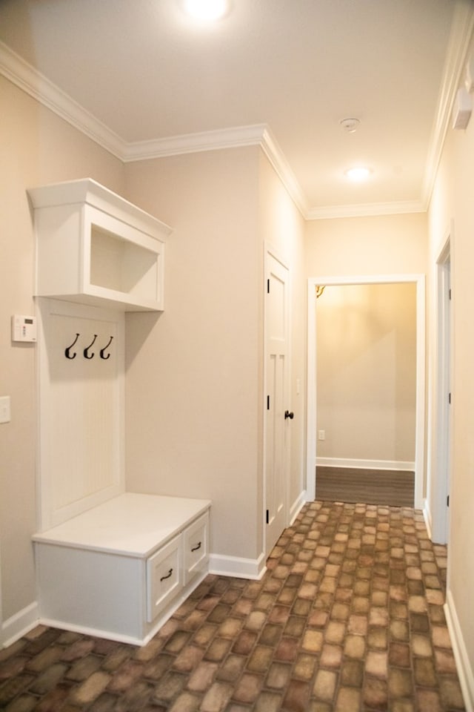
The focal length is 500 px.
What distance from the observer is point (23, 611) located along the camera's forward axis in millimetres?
2338

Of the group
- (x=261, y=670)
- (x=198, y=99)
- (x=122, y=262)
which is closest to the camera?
(x=261, y=670)

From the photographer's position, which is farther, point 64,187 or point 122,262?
point 122,262

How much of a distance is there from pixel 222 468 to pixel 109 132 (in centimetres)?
209

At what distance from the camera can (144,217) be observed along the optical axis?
2.78 m

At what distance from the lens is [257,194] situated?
293 cm

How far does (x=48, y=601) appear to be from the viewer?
241 centimetres

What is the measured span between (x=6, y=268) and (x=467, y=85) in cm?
206

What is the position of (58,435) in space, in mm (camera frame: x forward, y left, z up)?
(2559, 917, -410)

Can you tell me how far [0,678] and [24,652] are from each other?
0.62ft

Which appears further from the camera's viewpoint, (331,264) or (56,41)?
(331,264)

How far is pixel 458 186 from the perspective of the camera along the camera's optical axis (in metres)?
2.35

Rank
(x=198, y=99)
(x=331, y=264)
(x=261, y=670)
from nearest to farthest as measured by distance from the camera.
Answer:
(x=261, y=670), (x=198, y=99), (x=331, y=264)

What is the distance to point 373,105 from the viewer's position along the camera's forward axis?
262 centimetres

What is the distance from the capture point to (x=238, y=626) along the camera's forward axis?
2.41 m

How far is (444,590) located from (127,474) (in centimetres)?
199

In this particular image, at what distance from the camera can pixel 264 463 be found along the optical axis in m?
3.09

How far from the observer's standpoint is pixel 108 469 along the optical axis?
9.91ft

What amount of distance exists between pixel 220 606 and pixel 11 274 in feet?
6.41

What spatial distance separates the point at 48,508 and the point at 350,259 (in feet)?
10.5

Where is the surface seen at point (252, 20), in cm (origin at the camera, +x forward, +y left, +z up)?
(193, -6, 130)

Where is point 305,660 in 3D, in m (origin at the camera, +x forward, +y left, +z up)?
(2.15, -0.30, -1.32)

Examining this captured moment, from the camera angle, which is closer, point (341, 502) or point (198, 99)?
point (198, 99)
